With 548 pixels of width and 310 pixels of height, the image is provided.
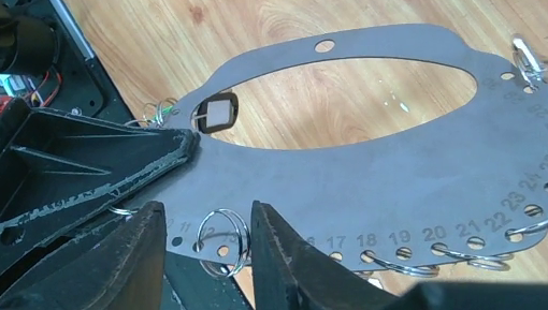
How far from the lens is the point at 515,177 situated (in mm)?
162

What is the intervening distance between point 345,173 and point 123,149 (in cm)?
9.4

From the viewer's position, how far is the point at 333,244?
160 millimetres

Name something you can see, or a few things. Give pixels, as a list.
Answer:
- small split ring [224, 239]
- silvery keyring [402, 190]

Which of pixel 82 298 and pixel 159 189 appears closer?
pixel 82 298

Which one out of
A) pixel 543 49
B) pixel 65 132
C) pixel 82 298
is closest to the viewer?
pixel 82 298

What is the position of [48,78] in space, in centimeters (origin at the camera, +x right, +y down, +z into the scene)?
(-24.1, -8.2, 46.5)

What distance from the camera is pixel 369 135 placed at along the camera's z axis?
15.04 inches

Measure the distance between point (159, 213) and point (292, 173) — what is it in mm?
69

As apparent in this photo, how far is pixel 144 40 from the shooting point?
0.44 m

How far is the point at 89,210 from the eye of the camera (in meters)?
0.17

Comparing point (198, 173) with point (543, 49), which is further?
point (543, 49)

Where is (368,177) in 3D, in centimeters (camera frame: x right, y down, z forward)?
(3.4, 0.8, 17.9)

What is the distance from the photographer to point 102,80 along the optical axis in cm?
45.7

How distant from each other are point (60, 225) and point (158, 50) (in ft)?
0.97

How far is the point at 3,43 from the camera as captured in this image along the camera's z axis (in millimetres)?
368

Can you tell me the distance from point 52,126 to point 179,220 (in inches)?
3.27

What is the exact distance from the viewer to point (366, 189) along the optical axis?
0.17 metres
